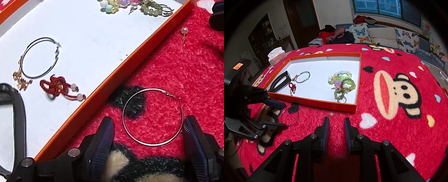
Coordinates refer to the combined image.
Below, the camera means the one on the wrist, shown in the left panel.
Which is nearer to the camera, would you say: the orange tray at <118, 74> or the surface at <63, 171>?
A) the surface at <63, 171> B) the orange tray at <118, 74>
A
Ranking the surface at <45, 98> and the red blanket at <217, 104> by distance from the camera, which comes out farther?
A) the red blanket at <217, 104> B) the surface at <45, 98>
B
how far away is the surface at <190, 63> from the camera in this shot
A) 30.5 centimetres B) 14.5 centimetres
B
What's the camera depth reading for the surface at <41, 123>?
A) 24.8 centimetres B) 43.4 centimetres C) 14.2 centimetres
C
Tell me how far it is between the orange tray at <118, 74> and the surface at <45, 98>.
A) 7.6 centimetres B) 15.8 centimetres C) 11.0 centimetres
A
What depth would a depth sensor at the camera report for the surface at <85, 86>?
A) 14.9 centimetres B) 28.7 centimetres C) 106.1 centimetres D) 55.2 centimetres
A
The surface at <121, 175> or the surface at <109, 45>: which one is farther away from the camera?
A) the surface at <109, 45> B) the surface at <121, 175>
A
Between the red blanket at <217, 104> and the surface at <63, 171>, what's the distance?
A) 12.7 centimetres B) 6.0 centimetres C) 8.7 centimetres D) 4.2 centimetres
A
